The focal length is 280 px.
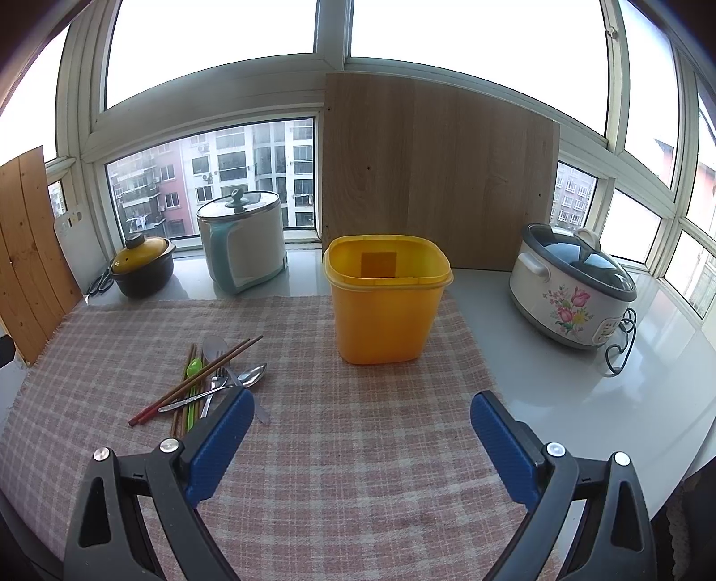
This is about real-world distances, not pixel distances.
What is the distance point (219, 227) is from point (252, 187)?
26.5cm

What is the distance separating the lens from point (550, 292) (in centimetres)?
37.5

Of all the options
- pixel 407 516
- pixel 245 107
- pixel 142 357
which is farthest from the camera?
pixel 245 107

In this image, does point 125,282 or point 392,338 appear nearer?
point 392,338

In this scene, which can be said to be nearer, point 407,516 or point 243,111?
point 407,516

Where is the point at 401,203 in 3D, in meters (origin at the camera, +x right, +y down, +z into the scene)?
(0.084, -0.220, 0.525)

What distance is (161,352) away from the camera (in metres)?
0.356

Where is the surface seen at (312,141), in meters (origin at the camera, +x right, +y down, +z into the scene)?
(-0.111, -0.392, 0.544)

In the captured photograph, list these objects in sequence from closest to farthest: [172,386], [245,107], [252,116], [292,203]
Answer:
[172,386], [245,107], [252,116], [292,203]

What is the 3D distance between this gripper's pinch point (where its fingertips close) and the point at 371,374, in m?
0.234

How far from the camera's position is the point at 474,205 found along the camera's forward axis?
0.531 m

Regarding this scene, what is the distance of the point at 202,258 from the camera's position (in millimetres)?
601

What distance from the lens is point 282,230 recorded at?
1.700 feet

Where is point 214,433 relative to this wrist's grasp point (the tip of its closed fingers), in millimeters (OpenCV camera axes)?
(-50, 4, -53)

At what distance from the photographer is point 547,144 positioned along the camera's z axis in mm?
448

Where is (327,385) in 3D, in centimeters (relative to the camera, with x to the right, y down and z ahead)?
(-4.1, 9.6, 34.1)

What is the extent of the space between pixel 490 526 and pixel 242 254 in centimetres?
53.1

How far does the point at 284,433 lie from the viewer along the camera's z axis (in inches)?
11.12

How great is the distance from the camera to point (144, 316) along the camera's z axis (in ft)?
1.366

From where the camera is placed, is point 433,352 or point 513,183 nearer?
point 433,352

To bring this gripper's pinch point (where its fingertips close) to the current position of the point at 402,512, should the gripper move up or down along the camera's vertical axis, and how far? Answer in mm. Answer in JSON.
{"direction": "down", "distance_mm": 161}

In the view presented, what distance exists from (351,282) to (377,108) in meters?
0.393

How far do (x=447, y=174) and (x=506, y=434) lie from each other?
0.545 meters

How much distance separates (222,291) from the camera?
19.45 inches

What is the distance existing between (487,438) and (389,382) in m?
0.260

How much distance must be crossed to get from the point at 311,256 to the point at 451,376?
408mm

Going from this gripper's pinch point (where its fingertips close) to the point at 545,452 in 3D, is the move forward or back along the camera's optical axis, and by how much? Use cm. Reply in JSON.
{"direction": "back", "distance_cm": 6.6}
